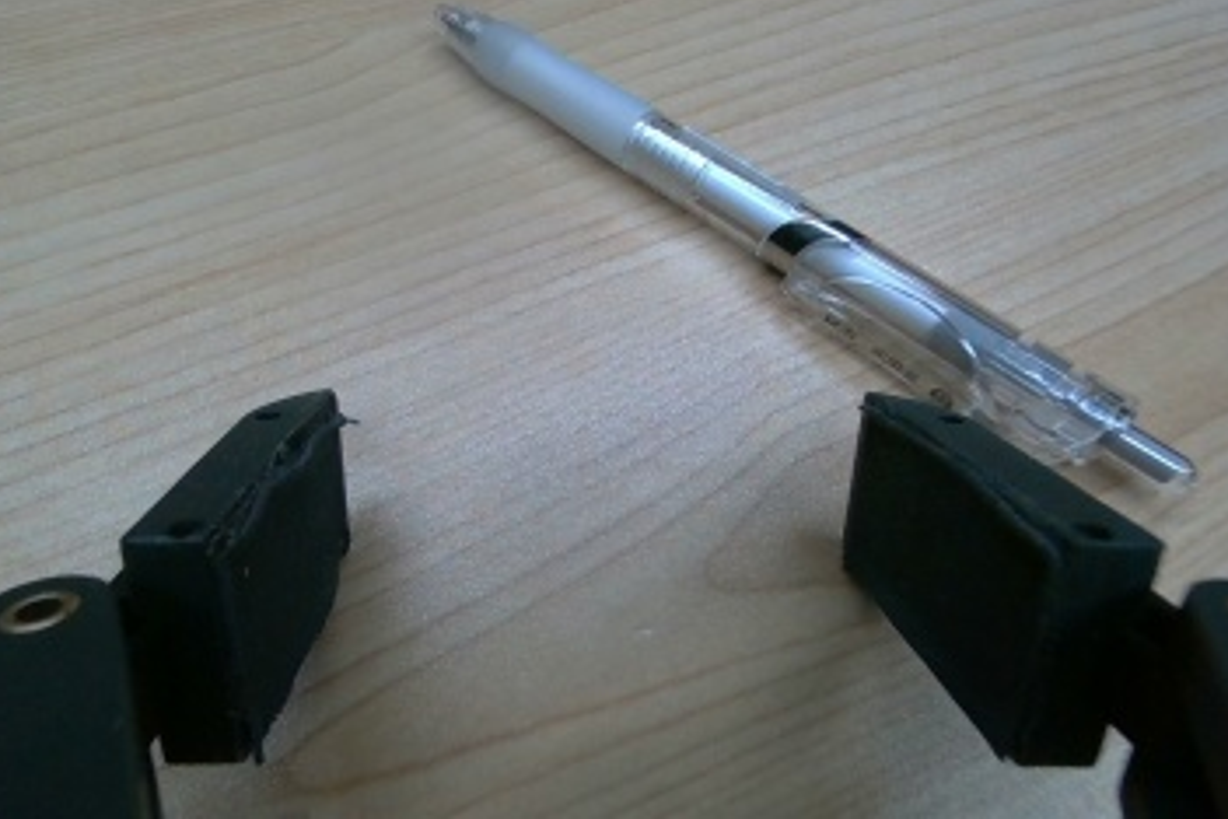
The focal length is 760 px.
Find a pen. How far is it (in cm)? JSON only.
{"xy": [953, 355], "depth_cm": 11.4}
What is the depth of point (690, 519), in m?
0.11
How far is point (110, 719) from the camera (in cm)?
5.1
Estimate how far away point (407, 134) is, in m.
0.14
